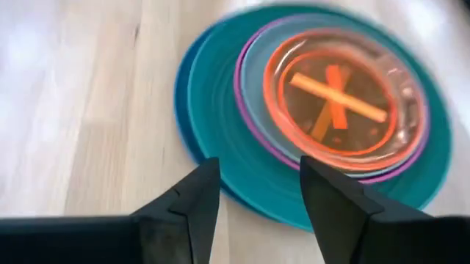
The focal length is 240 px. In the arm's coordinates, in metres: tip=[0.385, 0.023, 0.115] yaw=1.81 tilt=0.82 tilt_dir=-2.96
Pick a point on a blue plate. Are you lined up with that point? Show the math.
Blue plate: pixel (258, 178)
Spot straight below the gripper: (239, 204)
Gap right in the picture: about 0.015 m
Gap up in the picture: about 0.019 m
Picture right, in the arm's axes = (cos(yaw), sin(yaw)) = (cos(1.81), sin(1.81)) = (-0.237, 0.972)
Picture up, in the arm's axes = (-sin(yaw), cos(yaw)) = (-0.972, -0.237)
Move = gap right * picture right + gap up * picture up = 0.015 * (-0.237, 0.972) + 0.019 * (-0.972, -0.237) = (-0.022, 0.010) m
Target = tip + move = (0.385, 0.023) + (-0.022, 0.010) = (0.363, 0.033) m
Distance to move = sqrt((-0.022)^2 + 0.010^2) = 0.024 m
Lined up (within 0.02 m)? 0.024 >= 0.02, so no
